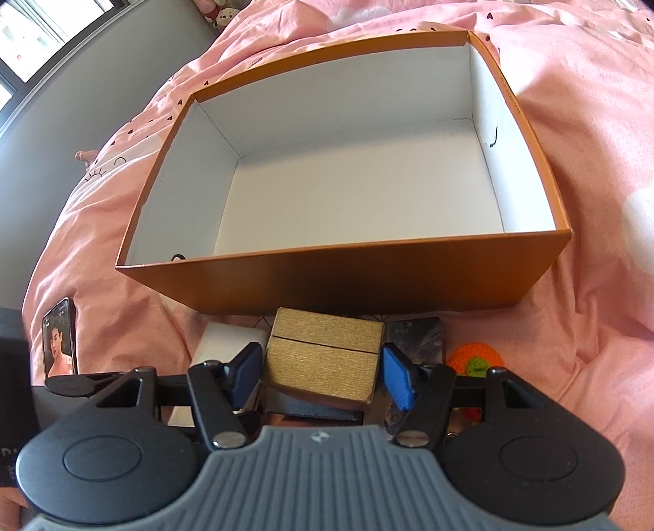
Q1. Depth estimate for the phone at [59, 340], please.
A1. around 231 millimetres

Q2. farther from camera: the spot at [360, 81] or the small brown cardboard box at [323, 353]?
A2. the spot at [360, 81]

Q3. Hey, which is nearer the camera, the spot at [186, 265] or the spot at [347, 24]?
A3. the spot at [186, 265]

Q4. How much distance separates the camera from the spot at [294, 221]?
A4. around 309 millimetres

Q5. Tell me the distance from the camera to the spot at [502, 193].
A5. around 225 millimetres

